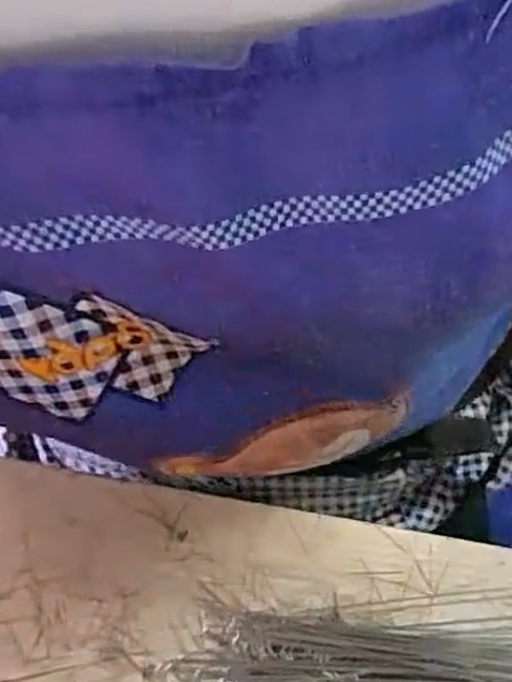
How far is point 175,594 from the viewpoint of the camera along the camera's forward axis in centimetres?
35.9

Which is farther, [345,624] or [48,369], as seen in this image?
[345,624]

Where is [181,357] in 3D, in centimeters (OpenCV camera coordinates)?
(-2.5, 0.7, 25.7)

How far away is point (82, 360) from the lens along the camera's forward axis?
0.247 metres

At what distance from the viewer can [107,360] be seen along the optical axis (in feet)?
0.824

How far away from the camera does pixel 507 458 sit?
421 mm

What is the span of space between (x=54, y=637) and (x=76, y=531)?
59mm

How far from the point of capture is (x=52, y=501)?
39.8cm

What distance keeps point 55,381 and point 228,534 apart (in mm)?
155

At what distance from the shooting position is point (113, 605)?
36.2cm

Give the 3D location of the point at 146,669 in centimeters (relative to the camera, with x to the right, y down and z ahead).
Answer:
(-5.7, 16.5, 34.1)

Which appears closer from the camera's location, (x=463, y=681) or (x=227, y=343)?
(x=227, y=343)

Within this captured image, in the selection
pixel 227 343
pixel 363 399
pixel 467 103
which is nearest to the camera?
pixel 467 103

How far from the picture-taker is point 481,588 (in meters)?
0.337

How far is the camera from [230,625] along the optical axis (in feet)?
1.132

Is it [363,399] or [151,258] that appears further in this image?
[363,399]

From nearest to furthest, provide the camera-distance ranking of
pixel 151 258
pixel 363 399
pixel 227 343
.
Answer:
pixel 151 258 < pixel 227 343 < pixel 363 399

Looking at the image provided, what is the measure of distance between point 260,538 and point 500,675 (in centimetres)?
14.3

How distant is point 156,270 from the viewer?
216mm

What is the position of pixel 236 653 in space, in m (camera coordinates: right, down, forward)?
(-0.012, 0.156, 0.336)

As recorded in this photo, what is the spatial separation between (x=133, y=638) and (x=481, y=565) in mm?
184

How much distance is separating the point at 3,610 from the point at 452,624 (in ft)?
0.763

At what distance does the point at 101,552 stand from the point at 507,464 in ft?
0.815
